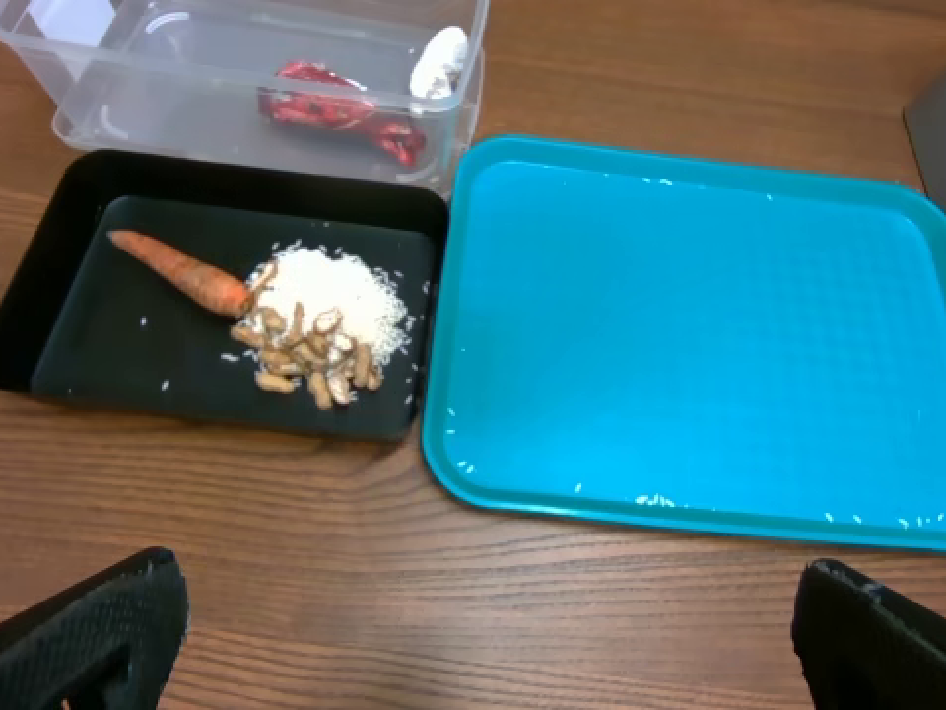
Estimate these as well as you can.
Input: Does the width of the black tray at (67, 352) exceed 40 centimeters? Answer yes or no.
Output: no
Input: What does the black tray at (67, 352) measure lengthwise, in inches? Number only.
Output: 10.5
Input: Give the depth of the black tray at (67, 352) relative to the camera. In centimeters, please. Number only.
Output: 41.9
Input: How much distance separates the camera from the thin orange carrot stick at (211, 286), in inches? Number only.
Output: 16.7
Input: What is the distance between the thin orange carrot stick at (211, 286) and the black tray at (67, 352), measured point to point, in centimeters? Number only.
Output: 10.4
